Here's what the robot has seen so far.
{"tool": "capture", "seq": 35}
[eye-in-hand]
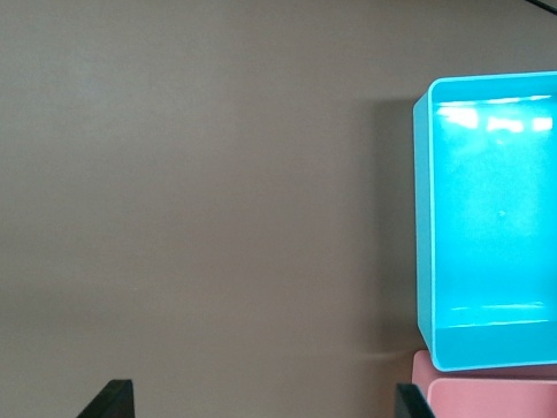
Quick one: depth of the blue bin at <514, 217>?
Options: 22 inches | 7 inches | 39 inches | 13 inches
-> 22 inches
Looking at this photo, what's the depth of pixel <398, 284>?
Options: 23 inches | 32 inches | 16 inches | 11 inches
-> 23 inches
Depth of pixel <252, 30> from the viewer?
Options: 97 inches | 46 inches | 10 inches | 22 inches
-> 22 inches
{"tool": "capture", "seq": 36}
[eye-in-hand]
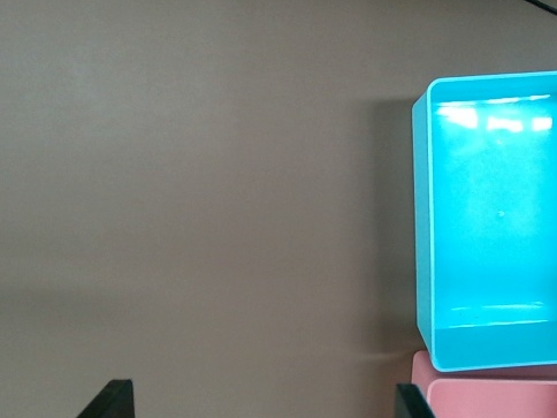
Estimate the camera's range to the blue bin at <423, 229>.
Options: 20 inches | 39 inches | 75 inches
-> 20 inches
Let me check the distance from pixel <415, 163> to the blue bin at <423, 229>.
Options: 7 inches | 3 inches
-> 3 inches
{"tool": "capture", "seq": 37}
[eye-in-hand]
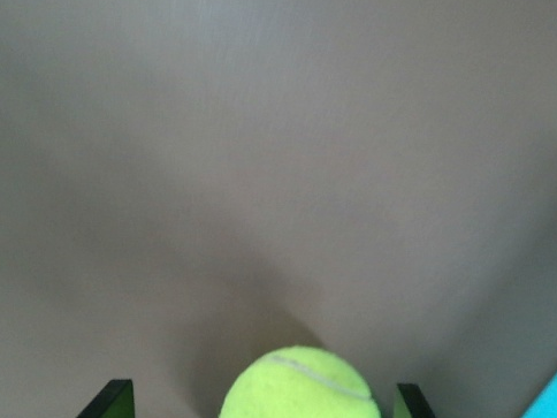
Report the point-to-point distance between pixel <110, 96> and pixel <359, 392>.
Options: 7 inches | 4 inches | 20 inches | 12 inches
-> 7 inches
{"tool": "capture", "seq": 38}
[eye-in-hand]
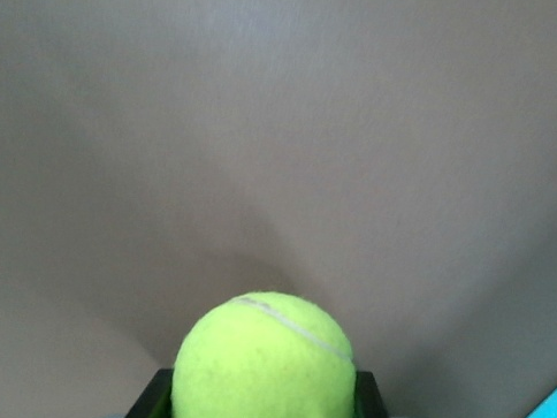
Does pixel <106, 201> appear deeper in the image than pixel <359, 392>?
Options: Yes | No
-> Yes
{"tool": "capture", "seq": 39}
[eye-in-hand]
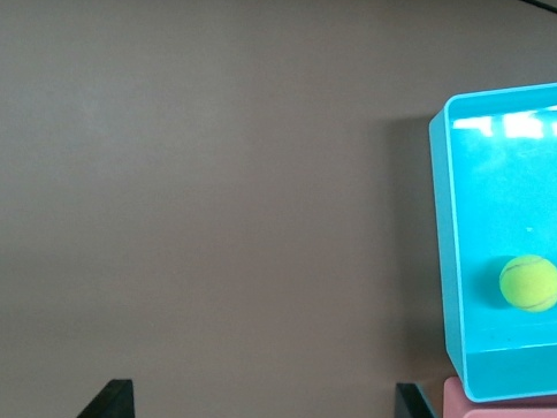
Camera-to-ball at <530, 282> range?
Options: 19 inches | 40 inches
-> 19 inches
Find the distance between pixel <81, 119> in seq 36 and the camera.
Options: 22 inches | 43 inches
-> 22 inches
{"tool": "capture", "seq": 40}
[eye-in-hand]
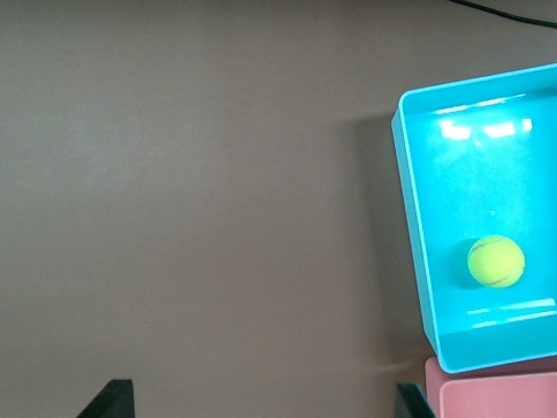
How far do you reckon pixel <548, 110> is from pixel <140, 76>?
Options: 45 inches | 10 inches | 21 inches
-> 21 inches
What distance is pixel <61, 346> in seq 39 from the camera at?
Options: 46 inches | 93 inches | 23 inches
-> 23 inches
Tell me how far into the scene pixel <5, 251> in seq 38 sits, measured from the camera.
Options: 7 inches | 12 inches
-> 7 inches
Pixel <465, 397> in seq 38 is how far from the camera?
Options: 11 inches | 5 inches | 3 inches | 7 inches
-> 7 inches
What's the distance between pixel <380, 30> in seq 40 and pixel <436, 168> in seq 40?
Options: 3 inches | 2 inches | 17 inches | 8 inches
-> 8 inches
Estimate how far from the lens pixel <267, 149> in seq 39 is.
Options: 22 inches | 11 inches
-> 22 inches
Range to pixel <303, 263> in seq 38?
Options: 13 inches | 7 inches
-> 7 inches
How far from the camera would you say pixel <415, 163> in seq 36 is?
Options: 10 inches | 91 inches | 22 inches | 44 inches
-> 22 inches
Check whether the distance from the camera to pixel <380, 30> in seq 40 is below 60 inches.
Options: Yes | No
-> Yes
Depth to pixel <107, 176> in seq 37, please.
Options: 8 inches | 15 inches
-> 8 inches
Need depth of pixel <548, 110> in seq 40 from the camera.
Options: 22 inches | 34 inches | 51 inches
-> 22 inches
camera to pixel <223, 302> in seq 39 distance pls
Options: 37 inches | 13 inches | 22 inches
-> 22 inches
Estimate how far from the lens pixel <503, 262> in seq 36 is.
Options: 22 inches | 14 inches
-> 22 inches
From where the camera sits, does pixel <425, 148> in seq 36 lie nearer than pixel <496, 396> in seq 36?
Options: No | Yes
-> Yes
